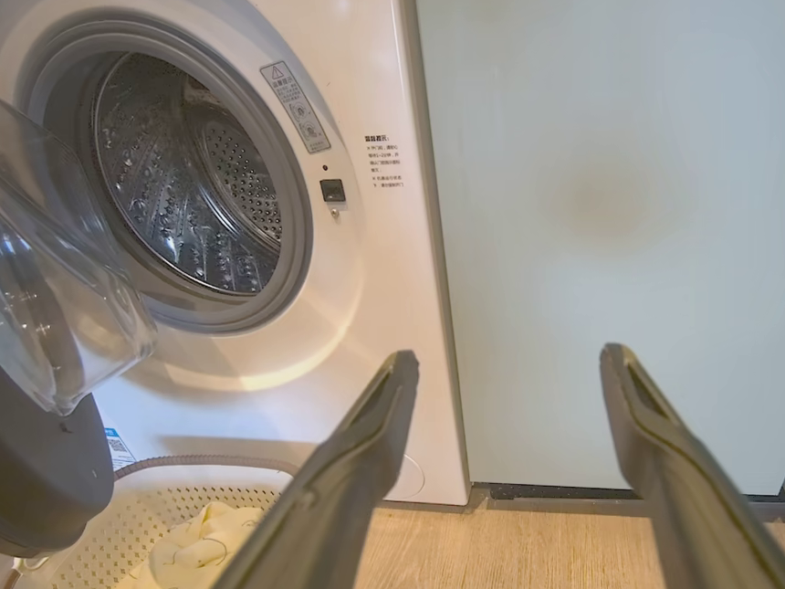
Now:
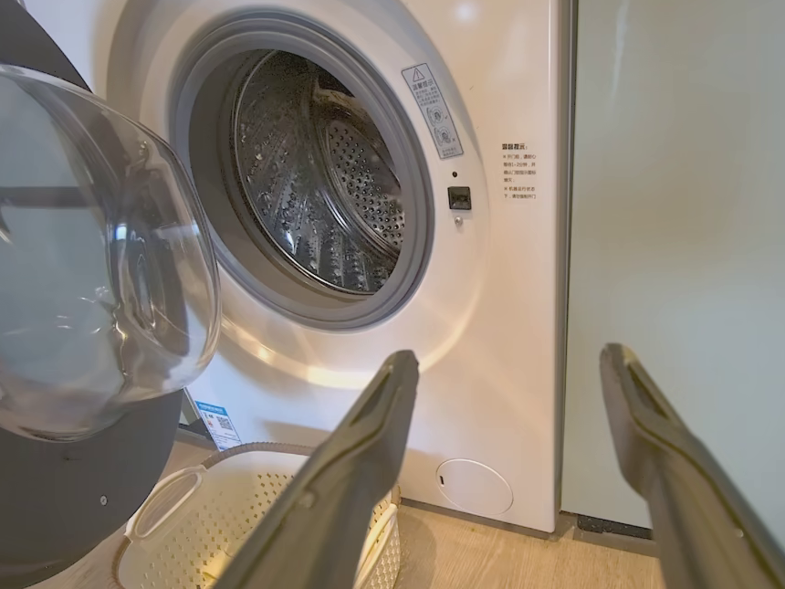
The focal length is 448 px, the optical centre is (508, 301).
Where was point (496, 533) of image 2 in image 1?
[413, 515]
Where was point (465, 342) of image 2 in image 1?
[356, 331]
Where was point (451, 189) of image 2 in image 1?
[323, 182]
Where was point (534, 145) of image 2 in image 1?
[395, 136]
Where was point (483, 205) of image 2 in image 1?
[355, 195]
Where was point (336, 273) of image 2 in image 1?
[226, 278]
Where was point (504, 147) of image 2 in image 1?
[367, 139]
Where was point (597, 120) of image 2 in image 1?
[449, 111]
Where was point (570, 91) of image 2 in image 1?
[422, 85]
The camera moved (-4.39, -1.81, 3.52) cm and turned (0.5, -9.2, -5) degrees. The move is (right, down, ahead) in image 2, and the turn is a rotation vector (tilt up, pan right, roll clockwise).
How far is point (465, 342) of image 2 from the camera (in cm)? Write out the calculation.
Same point in image 1: (356, 331)
Lens distortion: small
With the camera's turn undone = (356, 331) rotated by (-0.5, 9.2, 5) degrees = (430, 324)
Parallax in x = 430 − 465 = -35 px
Pixels from centre = 430 − 508 = -78 px
Depth = (focal length × move right − pixels from centre × move ahead) ÷ parallax = (448 × (-4.39) − (-78) × 3.52) ÷ (-35) = (-1966.72 − (-274.56)) ÷ (-35) = -1692.16 ÷ (-35) = 48.3 cm
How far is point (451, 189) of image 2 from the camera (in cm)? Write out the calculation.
Same point in image 1: (323, 182)
Lens distortion: small
With the camera's turn undone = (323, 182) rotated by (-0.5, 9.2, 5) degrees = (413, 180)
Parallax in x = 413 − 451 = -38 px
Pixels from centre = 413 − 508 = -95 px
Depth = (focal length × move right − pixels from centre × move ahead) ÷ parallax = (448 × (-4.39) − (-95) × 3.52) ÷ (-38) = (-1966.72 − (-334.4)) ÷ (-38) = -1632.32 ÷ (-38) = 43.0 cm
